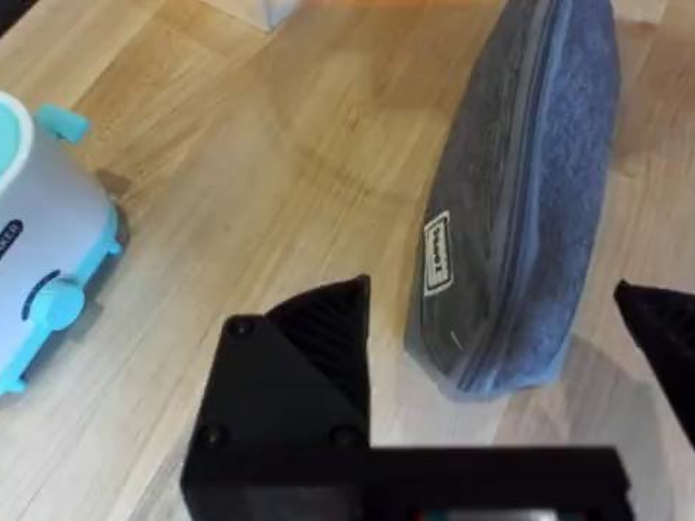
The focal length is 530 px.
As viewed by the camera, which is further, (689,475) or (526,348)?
(689,475)

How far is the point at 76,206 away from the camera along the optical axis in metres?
0.259

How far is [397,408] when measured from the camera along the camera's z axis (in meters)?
0.260

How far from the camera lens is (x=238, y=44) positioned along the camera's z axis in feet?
1.218

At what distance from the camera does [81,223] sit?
26.6 centimetres

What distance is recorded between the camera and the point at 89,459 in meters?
0.264

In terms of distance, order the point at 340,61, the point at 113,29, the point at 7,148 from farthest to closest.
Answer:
the point at 113,29 → the point at 340,61 → the point at 7,148

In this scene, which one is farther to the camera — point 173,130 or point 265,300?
point 173,130

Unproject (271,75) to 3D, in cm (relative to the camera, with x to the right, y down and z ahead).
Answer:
(-5.0, -12.3, 35.6)

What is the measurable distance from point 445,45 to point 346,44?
6.7 centimetres

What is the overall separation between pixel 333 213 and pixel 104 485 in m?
0.181

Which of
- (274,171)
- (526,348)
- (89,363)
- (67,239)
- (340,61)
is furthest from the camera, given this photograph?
(340,61)

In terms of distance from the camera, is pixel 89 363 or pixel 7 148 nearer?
pixel 7 148

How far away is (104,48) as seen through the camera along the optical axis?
380 millimetres

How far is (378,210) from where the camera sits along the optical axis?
30.7 cm

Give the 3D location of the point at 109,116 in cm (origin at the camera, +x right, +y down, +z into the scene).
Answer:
(-15.5, -9.4, 35.4)

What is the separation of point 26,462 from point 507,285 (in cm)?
24.5

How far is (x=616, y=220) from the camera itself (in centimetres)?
29.1

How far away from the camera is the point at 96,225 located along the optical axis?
276mm

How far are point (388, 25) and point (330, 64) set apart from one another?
52 millimetres

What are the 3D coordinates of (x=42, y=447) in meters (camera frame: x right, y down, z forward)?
(-0.151, 0.093, 0.269)

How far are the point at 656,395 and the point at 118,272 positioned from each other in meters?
0.292

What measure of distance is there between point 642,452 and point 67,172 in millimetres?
300
